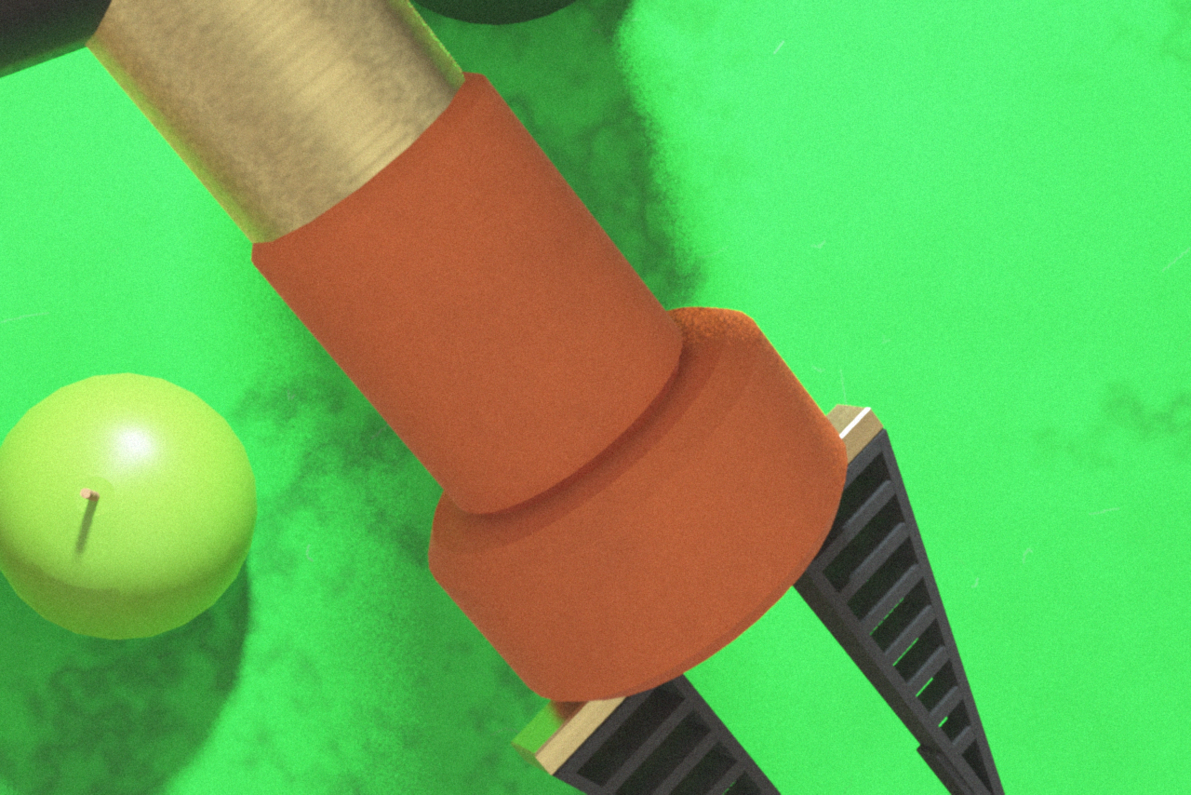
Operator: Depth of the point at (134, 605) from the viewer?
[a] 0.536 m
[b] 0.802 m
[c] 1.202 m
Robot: [a]
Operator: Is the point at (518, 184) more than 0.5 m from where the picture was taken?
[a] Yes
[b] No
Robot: [b]
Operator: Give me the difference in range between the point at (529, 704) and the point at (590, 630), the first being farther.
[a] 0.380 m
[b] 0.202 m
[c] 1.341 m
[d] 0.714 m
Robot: [b]
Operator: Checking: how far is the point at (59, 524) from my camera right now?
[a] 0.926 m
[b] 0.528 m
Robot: [b]
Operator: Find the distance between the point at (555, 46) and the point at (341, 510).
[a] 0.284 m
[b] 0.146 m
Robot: [b]
